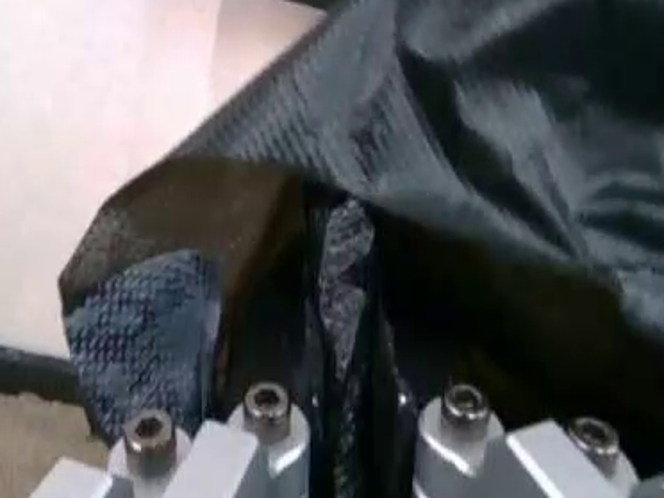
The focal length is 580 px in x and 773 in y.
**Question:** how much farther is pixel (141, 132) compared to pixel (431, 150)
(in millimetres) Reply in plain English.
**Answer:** Relative to pixel (431, 150), pixel (141, 132) is further back by 345 mm.

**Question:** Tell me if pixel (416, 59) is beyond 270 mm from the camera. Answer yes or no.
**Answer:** no

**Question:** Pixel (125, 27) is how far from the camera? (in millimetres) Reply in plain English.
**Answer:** The scene depth at pixel (125, 27) is 409 mm.

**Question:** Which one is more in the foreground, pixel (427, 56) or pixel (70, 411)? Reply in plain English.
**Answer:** Of pixel (427, 56) and pixel (70, 411), the one in front from the camera's view is pixel (427, 56).

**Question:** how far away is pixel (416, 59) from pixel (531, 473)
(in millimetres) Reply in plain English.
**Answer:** The distance separating pixel (531, 473) and pixel (416, 59) is roughly 65 mm.

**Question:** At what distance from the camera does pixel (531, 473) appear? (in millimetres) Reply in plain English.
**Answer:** The camera's distance to pixel (531, 473) comes out to 73 mm.

